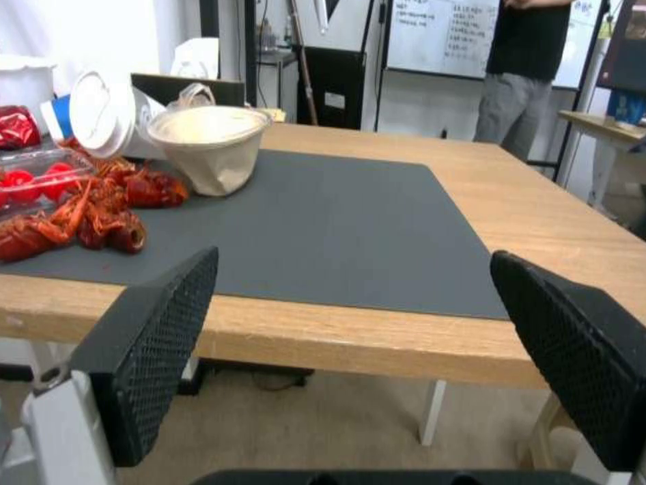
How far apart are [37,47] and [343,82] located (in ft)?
6.967

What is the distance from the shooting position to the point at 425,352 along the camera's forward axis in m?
0.231

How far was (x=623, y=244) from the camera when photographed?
379 mm

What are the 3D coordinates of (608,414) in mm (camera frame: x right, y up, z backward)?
(64, -29, -73)

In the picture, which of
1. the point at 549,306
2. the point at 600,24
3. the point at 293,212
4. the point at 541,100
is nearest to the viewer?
the point at 549,306

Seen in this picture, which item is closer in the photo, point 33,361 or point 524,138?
point 33,361

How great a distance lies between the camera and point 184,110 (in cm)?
47.9

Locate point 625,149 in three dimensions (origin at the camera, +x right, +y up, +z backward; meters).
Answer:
(0.977, 0.226, -1.050)

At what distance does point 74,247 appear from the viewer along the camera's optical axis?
310 millimetres

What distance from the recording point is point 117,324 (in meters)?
0.074

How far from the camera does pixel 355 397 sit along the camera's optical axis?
1.187 meters

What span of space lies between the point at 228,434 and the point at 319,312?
0.919 metres

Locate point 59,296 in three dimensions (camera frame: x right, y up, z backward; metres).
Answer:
(-0.208, -0.032, -0.259)

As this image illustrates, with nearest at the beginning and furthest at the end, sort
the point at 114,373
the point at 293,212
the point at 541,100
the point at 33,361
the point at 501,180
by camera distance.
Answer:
the point at 114,373, the point at 293,212, the point at 501,180, the point at 33,361, the point at 541,100

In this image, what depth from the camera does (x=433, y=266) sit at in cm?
32.2

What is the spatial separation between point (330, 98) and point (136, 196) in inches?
97.77

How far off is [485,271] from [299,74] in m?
2.588

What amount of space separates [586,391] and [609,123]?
1.495m

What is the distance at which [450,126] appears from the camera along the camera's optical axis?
9.234 feet

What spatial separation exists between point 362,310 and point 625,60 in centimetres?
130.3

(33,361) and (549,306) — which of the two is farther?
(33,361)

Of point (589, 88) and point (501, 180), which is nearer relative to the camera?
point (501, 180)

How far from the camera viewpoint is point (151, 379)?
74 millimetres
